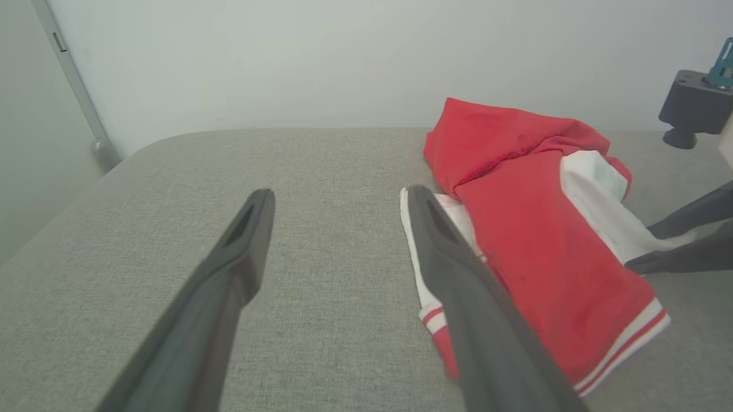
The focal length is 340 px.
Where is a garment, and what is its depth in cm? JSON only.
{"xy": [497, 148], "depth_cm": 30.1}
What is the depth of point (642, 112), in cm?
62.2
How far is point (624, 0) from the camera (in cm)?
52.7
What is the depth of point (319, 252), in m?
0.269
